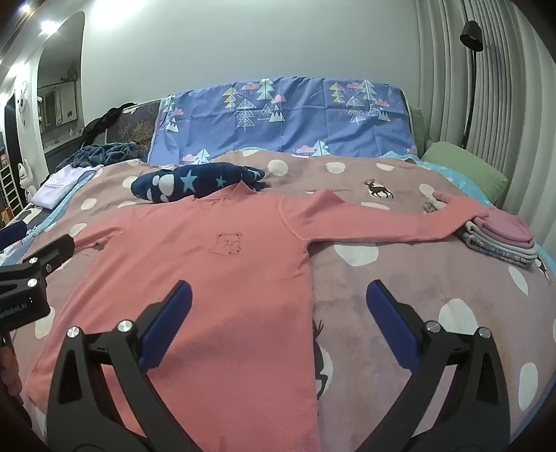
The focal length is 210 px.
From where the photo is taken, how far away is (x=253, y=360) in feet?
0.58

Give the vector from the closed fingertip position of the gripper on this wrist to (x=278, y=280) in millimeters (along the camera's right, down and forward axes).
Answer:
(1, 41, 134)

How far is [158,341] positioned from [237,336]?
0.15 meters

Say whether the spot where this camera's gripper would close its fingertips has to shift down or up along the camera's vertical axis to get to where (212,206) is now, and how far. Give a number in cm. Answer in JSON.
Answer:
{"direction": "up", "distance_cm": 6.3}

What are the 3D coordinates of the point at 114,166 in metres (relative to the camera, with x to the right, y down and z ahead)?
(-0.692, -0.226, 0.699)

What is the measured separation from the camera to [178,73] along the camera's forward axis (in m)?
1.08

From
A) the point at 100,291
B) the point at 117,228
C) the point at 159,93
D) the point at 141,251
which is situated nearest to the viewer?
the point at 100,291

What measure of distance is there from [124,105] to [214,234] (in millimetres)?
1462

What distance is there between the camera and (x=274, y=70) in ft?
3.59

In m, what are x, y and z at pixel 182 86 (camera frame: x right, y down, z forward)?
(-0.626, -0.879, 1.118)

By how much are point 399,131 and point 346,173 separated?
26.08 inches

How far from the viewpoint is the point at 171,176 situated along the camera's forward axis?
1.680 feet

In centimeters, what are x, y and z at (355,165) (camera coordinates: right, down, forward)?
(28.3, -19.2, 71.9)

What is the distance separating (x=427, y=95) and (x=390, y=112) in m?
0.53

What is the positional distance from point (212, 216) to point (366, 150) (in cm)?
90.8

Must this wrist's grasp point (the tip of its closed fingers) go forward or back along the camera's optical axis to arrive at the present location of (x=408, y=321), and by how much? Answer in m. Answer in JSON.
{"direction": "back", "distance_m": 0.060}

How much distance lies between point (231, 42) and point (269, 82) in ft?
1.51

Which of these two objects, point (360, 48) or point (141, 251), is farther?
point (360, 48)

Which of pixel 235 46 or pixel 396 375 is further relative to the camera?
pixel 235 46

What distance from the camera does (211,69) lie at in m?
1.08

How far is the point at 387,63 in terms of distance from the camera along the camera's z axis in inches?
41.15

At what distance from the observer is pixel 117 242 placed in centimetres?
33.1

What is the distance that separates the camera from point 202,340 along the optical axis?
0.19m

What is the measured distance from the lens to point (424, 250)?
27.4 centimetres

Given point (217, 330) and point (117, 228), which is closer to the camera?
point (217, 330)

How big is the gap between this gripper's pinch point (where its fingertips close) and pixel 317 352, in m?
0.12

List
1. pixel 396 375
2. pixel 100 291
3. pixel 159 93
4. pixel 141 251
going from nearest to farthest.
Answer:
pixel 396 375 < pixel 100 291 < pixel 141 251 < pixel 159 93
